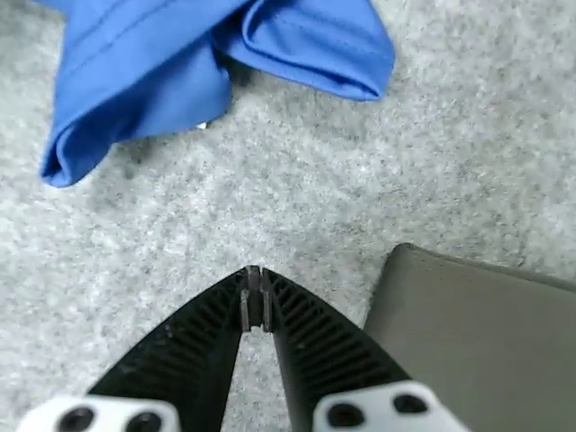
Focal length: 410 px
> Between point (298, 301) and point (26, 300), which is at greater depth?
point (26, 300)
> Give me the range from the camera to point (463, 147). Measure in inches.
approximately 6.3 in
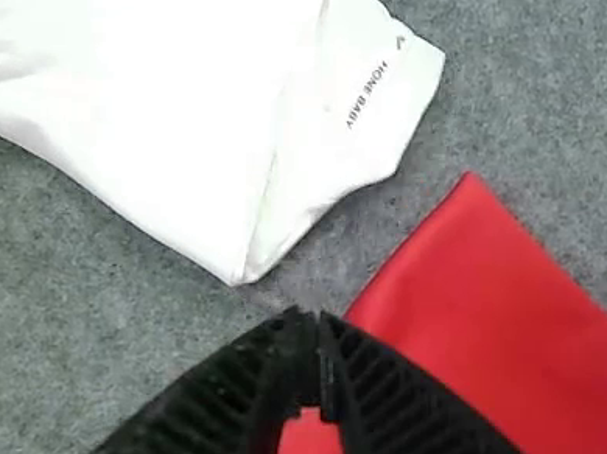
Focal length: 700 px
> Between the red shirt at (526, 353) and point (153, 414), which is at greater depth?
the red shirt at (526, 353)
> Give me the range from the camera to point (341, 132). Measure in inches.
approximately 10.6 in
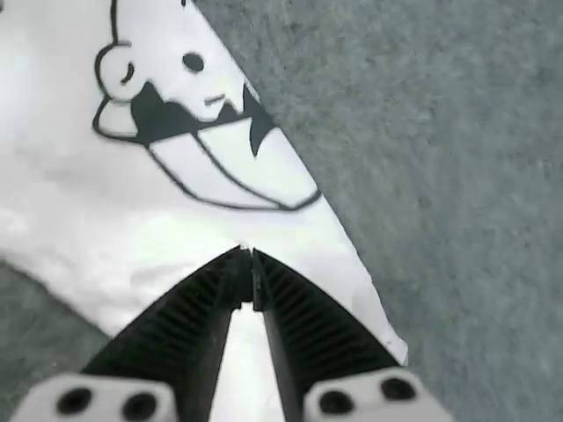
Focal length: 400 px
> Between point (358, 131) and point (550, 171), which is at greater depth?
point (550, 171)
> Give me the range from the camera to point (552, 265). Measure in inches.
approximately 10.2 in
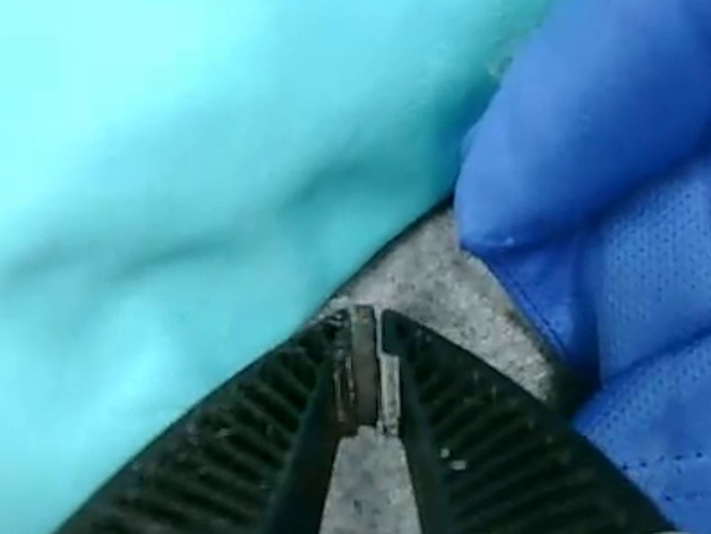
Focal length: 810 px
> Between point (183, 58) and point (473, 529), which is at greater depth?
point (183, 58)
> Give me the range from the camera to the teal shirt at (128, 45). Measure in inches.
approximately 5.1 in
